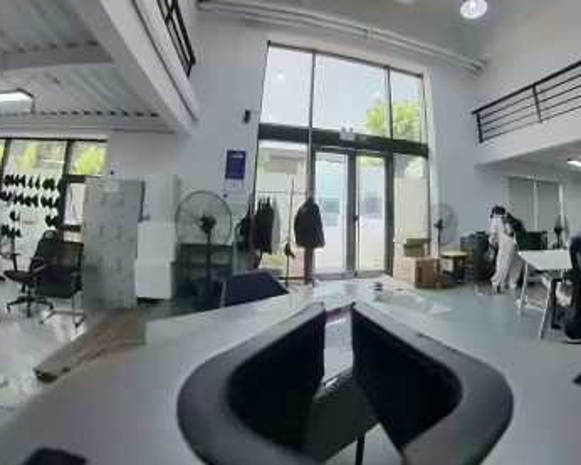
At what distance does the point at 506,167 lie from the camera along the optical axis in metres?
4.707

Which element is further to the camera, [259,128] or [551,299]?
[259,128]

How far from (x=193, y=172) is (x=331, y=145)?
241.3 centimetres

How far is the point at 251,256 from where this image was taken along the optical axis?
3.896 meters

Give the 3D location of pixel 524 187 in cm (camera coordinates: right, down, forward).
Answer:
(595.7, -91.6, 479.2)

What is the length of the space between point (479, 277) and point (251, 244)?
4130 millimetres

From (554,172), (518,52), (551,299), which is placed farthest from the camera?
(554,172)

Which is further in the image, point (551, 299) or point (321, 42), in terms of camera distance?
point (321, 42)

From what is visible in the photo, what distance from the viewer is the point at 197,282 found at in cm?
368.4

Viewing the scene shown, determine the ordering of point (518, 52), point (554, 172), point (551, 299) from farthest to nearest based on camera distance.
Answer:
point (554, 172)
point (518, 52)
point (551, 299)

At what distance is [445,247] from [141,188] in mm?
5336

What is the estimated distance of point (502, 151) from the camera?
3.886 m

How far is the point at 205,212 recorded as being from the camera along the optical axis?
3.659 metres

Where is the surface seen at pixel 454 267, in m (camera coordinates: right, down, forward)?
(2.792, 0.718, 3.907)

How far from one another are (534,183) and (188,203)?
8049 mm

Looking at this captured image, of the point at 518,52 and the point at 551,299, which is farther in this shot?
the point at 518,52

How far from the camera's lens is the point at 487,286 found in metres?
3.602

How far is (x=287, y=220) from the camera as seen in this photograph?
4.337 meters

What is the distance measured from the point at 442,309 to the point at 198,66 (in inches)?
208.07

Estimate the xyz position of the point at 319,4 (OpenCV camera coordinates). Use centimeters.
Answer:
(39.0, -431.5, 363.3)

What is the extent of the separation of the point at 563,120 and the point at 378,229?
13.027 feet

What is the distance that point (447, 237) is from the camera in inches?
172.68

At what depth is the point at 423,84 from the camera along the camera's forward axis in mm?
4540
